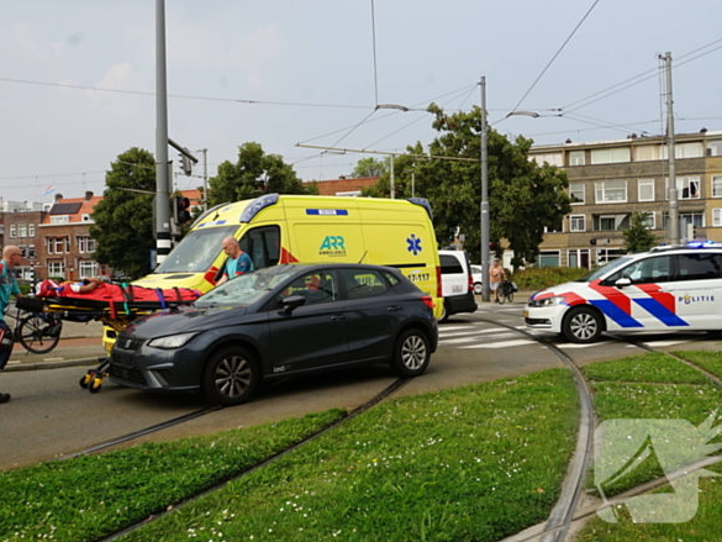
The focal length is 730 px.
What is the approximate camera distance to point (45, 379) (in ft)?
32.9

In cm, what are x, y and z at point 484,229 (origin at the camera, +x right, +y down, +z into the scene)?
(506, -172, 3002)

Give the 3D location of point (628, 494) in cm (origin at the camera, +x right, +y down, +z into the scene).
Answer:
(166, 139, 456)

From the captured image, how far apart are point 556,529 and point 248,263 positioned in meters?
6.71

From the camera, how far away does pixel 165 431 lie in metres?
6.66

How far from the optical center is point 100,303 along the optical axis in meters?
8.37

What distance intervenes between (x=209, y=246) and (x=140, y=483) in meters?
6.86

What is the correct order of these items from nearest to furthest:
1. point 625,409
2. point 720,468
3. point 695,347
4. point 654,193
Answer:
1. point 720,468
2. point 625,409
3. point 695,347
4. point 654,193

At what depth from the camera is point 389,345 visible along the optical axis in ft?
30.6

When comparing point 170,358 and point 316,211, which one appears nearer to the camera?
point 170,358

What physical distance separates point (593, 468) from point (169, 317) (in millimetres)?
4792

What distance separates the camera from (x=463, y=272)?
19.0m

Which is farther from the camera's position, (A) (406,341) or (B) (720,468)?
(A) (406,341)

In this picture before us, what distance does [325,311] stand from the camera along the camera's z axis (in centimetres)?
872

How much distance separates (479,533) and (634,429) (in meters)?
2.80

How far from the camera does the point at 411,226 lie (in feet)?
44.4

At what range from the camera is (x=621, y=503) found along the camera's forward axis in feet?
14.3

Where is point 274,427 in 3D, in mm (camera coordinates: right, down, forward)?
(-749, 1359, 6343)

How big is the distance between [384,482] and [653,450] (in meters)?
2.15

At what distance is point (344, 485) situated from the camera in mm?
4563

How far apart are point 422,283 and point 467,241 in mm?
25208

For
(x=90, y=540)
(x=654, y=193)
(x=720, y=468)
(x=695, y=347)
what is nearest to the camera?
(x=90, y=540)

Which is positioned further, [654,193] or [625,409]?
[654,193]
